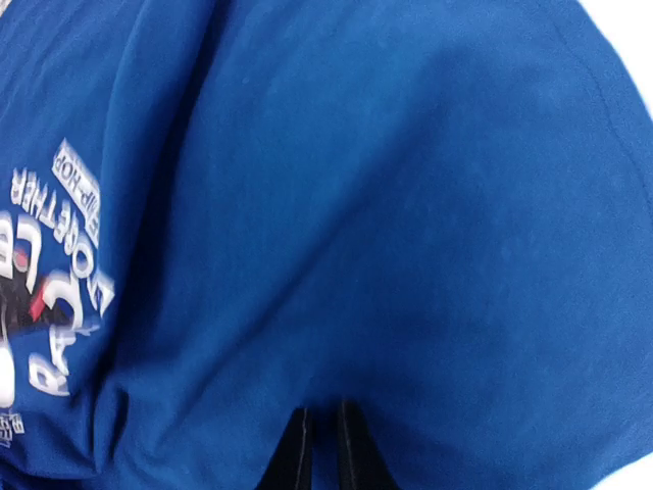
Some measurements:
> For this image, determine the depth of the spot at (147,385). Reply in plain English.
It's 10.3 centimeters away.
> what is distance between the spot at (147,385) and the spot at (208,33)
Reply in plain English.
It's about 12.2 centimeters.
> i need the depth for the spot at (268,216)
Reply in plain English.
Close to 9.7 centimeters.
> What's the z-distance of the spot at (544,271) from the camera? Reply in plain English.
8.0 centimeters from the camera.
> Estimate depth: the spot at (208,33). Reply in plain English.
The spot at (208,33) sits about 10.3 centimeters away.
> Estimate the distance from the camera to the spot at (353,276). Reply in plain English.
9.2 centimeters or so.
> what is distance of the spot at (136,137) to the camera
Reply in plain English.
9.4 centimeters.
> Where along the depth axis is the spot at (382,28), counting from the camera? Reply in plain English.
9.0 centimeters or so.
